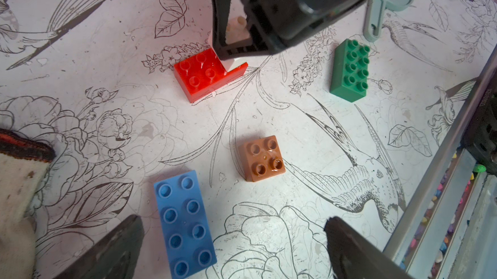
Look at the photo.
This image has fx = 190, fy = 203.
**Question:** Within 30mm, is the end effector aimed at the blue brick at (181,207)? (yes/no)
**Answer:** No

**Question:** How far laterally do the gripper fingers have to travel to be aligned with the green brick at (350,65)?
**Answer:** Right 132mm

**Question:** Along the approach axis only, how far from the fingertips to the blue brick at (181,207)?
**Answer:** 37mm

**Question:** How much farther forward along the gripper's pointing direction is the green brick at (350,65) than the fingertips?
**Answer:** 158mm

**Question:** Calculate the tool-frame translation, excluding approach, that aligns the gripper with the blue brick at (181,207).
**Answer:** Left 41mm / down 32mm

